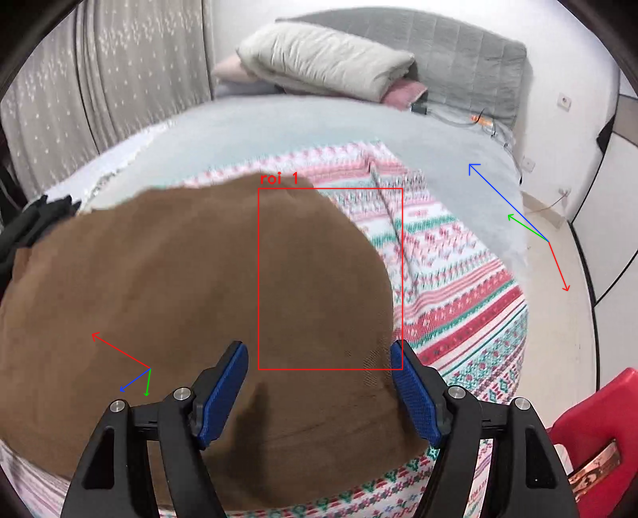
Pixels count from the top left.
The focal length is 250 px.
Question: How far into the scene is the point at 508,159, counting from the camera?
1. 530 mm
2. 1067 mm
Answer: 1.

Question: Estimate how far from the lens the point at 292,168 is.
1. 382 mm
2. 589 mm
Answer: 1.

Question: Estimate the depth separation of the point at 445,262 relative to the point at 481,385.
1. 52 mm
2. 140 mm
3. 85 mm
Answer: 3.

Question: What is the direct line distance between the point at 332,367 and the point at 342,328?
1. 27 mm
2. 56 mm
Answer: 1.

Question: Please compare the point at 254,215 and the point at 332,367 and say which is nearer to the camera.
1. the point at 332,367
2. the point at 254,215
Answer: 1.

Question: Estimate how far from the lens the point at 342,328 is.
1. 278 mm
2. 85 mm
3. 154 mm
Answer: 3.

